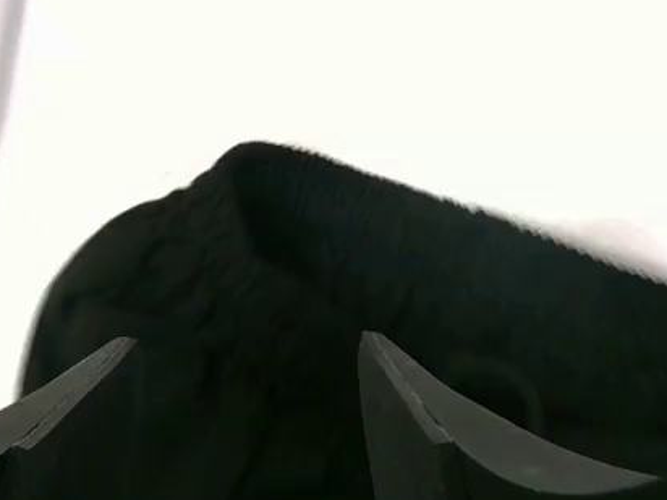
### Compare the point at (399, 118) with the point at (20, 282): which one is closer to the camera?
The point at (399, 118).

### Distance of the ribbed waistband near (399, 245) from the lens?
220 mm.

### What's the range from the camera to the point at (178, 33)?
242 mm.

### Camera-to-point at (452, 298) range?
215 mm.

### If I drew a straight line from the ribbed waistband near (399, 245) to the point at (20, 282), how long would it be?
180 mm.

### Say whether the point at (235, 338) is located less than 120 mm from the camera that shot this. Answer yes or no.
No.

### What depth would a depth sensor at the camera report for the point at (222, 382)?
225 mm.

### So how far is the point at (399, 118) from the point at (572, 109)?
55 mm.

